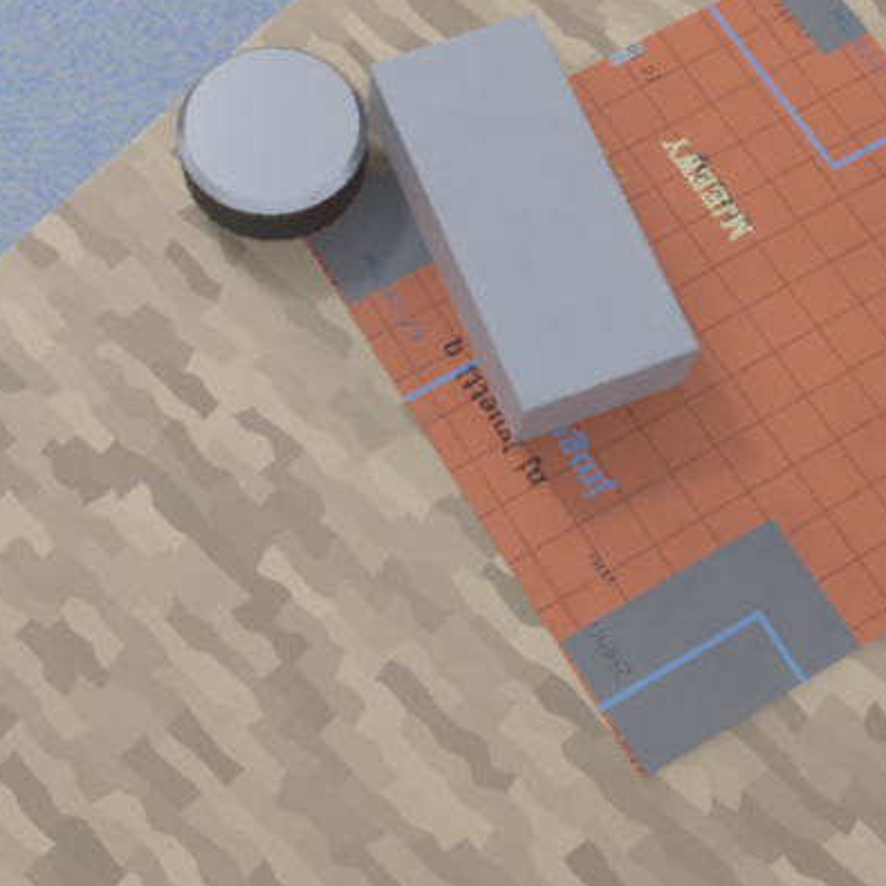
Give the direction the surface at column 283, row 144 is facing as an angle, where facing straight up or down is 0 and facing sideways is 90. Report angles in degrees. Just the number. 0
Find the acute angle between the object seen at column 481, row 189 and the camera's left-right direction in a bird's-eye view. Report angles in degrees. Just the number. 68
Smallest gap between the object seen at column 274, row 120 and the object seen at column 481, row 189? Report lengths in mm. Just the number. 7
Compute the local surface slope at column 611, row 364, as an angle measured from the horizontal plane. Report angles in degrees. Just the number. 1
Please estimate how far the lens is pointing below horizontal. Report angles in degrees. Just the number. 71
